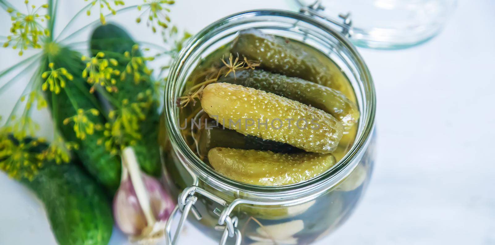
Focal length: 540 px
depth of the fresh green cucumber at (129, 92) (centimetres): 35.5
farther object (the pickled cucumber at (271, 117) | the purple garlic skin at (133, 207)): purple garlic skin
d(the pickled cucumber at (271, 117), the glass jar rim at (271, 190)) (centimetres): 3.4
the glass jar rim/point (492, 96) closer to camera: glass jar rim
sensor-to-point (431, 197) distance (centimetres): 38.4
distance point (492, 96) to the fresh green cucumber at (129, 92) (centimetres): 27.3
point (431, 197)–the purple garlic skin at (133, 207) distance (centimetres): 20.8
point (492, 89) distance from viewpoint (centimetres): 41.7
